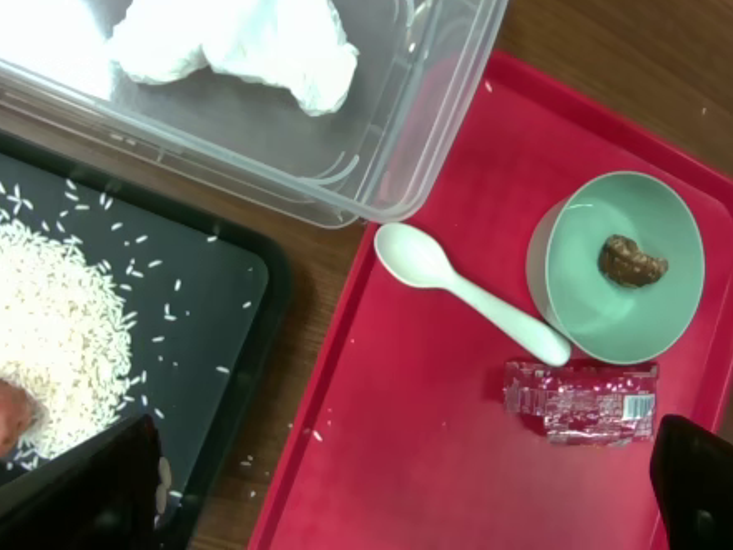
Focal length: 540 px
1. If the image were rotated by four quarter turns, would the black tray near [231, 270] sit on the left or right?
left
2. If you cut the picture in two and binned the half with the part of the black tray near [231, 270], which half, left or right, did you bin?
left
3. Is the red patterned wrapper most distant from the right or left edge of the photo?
left
